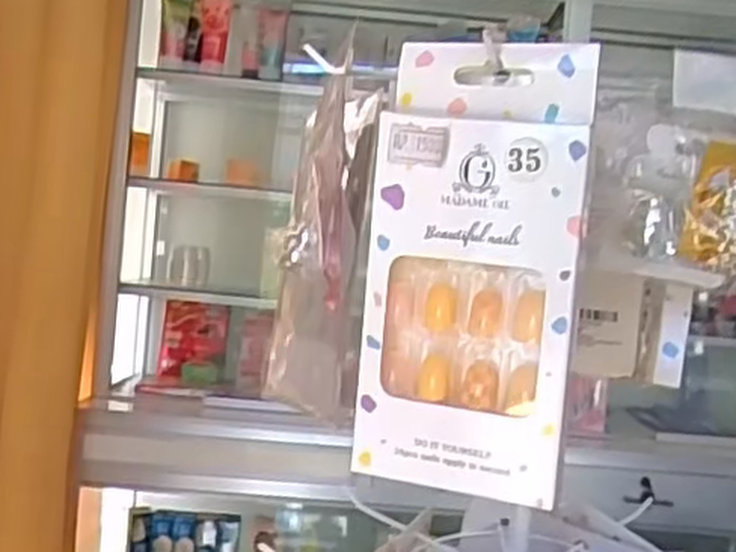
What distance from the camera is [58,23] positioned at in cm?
141.3

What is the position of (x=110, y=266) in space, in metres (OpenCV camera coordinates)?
(-0.539, -0.021, 1.898)

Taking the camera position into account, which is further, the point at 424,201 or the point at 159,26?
the point at 159,26

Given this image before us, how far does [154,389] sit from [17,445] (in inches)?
21.37

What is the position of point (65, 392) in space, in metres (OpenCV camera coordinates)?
(-0.534, 0.207, 1.601)

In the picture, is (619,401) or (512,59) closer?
(512,59)

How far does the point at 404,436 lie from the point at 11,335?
122.3 centimetres

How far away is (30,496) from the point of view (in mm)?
1470

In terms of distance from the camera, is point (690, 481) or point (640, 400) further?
point (640, 400)

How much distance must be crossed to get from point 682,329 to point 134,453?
176.8cm

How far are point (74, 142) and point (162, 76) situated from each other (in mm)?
561

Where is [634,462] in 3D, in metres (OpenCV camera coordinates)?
(0.583, 0.408, 1.927)

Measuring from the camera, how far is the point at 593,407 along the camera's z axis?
1.930 meters

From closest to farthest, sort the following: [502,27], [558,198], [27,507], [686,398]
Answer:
[558,198]
[27,507]
[502,27]
[686,398]

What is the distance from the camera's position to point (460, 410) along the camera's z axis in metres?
0.285

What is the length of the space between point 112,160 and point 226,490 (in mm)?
724

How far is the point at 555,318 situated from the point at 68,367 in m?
1.484

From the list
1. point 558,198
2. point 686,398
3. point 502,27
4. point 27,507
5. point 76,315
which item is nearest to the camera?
point 558,198

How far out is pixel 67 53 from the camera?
57.09 inches

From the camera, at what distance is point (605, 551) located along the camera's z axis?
0.430 meters

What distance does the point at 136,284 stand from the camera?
209.8 cm

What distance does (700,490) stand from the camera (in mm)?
1755

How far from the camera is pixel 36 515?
1489 mm
